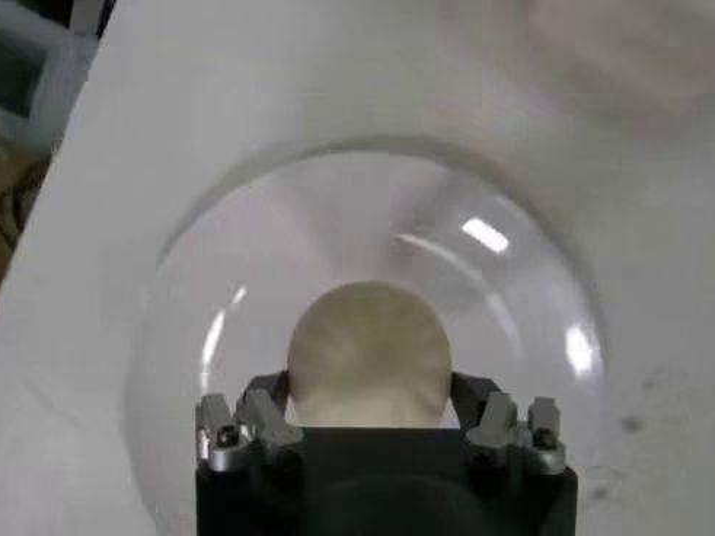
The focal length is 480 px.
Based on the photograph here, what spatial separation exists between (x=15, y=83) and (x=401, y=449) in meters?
0.915

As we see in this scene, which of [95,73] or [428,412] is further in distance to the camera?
[95,73]

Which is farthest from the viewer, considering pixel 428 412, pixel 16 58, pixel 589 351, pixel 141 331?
pixel 16 58

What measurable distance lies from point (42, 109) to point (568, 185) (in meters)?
0.828

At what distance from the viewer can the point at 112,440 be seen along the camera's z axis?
32.4 centimetres

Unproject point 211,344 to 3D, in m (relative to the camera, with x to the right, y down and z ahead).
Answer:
(-0.098, 0.051, 0.317)

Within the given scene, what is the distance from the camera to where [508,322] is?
0.339m

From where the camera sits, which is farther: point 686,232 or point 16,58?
point 16,58

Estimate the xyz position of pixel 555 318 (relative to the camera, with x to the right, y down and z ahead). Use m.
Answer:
(0.138, 0.035, 0.336)

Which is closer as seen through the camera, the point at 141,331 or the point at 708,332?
the point at 141,331

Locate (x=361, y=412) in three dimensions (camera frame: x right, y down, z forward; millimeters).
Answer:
(2, 65, 213)

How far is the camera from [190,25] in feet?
1.037

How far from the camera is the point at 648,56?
34.2cm

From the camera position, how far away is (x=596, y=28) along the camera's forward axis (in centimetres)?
33.8

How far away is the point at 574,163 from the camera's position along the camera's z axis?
1.120 feet

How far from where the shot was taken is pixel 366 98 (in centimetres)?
32.8

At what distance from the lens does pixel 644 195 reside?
34.7 centimetres

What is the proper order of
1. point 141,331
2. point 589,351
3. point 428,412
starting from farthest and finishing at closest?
point 589,351, point 141,331, point 428,412

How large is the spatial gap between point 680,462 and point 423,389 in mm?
273

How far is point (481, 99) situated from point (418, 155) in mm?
59

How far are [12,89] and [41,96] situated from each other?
0.158ft

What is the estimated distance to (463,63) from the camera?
0.332 meters

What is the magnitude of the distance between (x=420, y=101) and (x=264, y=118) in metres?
0.108
